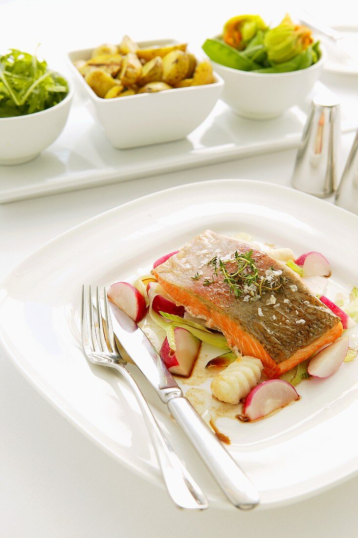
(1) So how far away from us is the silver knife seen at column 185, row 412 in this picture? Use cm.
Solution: 53.6 centimetres
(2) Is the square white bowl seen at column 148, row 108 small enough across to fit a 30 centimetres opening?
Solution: yes
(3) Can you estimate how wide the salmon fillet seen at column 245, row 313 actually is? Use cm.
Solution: 7.0 centimetres
